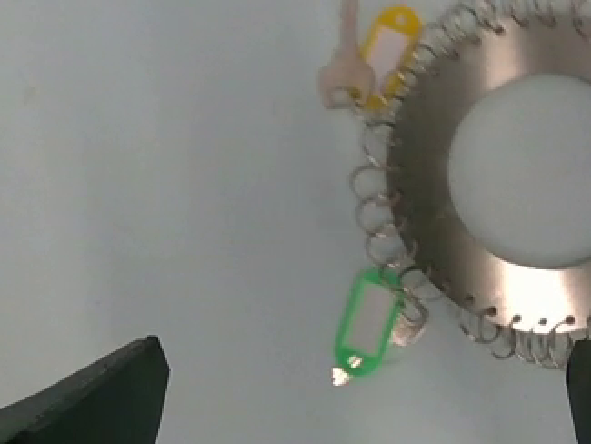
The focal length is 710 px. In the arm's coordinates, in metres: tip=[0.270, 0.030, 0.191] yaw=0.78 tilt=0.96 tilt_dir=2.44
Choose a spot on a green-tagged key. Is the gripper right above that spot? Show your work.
Green-tagged key: at (373, 301)
Going straight down, the gripper lands at: (416, 335)
Offset right in the picture ≈ -0.018 m
Offset up in the picture ≈ 0.015 m
Picture right, in the arm's axes = (cos(yaw), sin(yaw)) = (cos(0.78), sin(0.78)) = (0.711, 0.703)
Picture up, in the arm's axes = (-sin(yaw), cos(yaw)) = (-0.703, 0.711)
Move = offset right × picture right + offset up × picture up = -0.018 × (0.711, 0.703) + 0.015 × (-0.703, 0.711) = (-0.023, -0.002) m
New position = tip + move = (0.270, 0.030) + (-0.023, -0.002) = (0.247, 0.028) m
Distance to move = √((-0.023)² + (-0.002)²) = 0.023 m
Lined up (within 0.02 m)? 0.023 ≥ 0.02, so no
